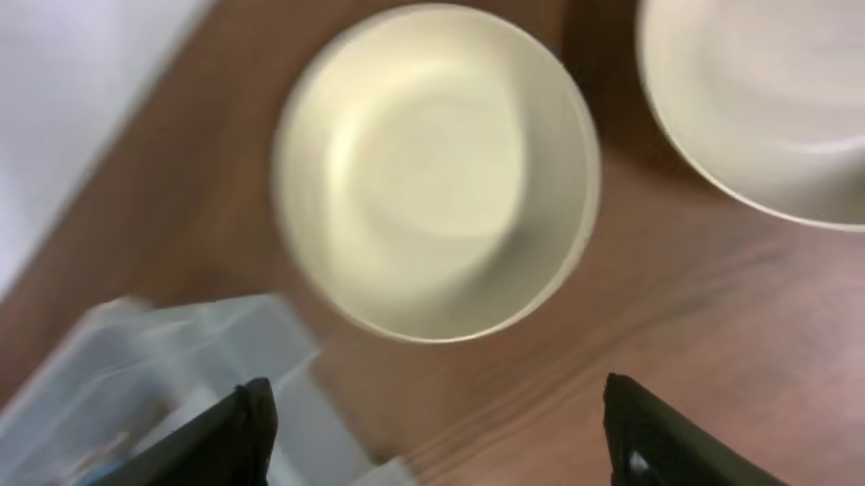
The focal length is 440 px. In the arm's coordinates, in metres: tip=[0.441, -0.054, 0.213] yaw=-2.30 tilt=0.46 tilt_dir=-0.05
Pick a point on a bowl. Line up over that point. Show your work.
Bowl: pixel (437, 170)
Spot straight below the gripper: (524, 271)
Gap right in the picture ≈ -0.064 m
Gap up in the picture ≈ 0.069 m
Picture right, in the arm's axes = (cos(yaw), sin(yaw)) = (cos(-2.30), sin(-2.30)) = (-0.666, -0.746)
Picture up, in the arm's axes = (-sin(yaw), cos(yaw)) = (0.746, -0.666)
Move = gap right × picture right + gap up × picture up = -0.064 × (-0.666, -0.746) + 0.069 × (0.746, -0.666) = (0.094, 0.002) m
Target = tip + move = (0.441, -0.054) + (0.094, 0.002) = (0.535, -0.052) m
Distance to move = √(0.094² + 0.002²) = 0.094 m
Lined up already (within 0.02 m)? 0.094 ≥ 0.02, so no
